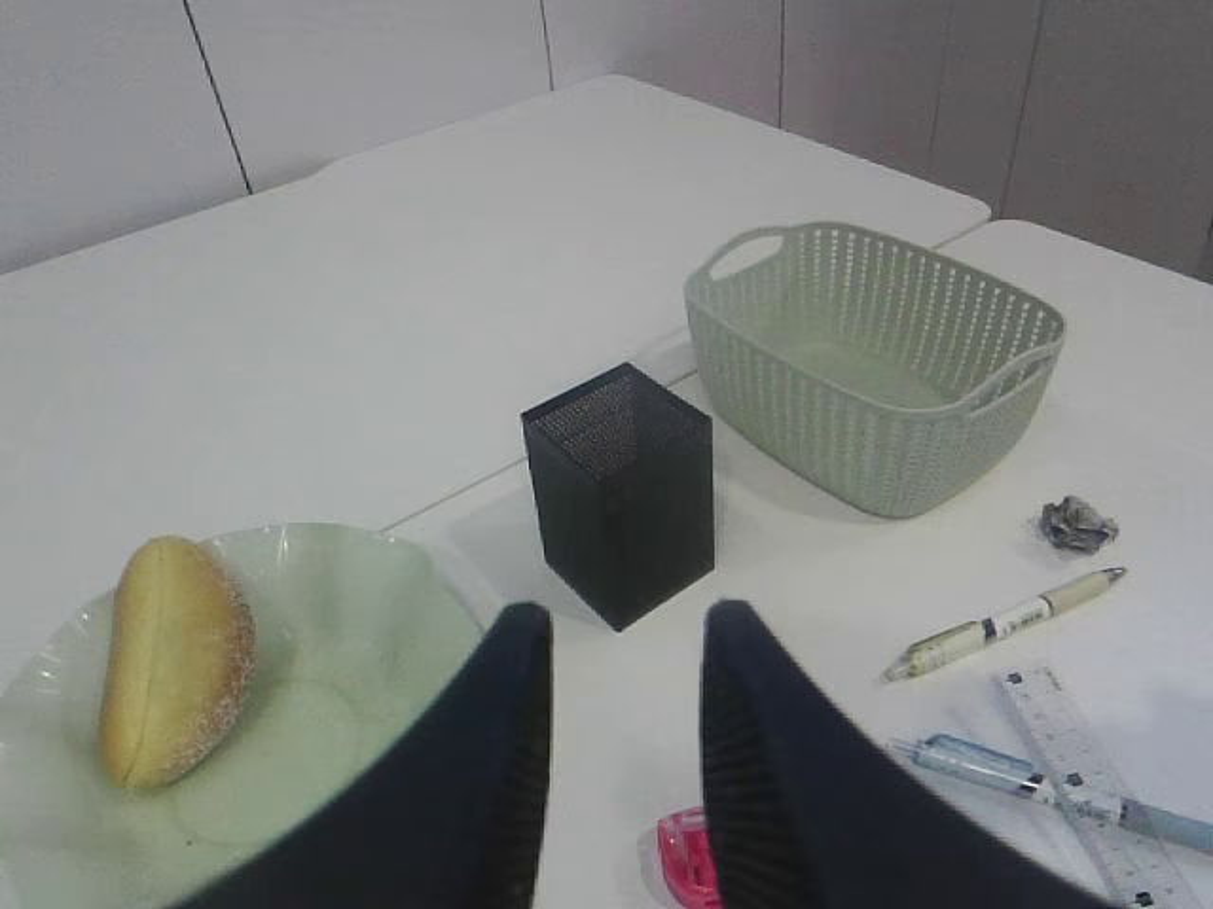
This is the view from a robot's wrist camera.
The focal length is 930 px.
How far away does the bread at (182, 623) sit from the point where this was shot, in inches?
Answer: Around 17.1 inches.
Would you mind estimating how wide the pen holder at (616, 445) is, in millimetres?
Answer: Around 95 millimetres.
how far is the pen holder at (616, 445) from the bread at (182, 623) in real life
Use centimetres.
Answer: Around 23.6 centimetres.
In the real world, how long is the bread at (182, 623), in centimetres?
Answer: Around 10.8 centimetres.
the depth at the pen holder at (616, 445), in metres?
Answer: Around 0.527 metres.
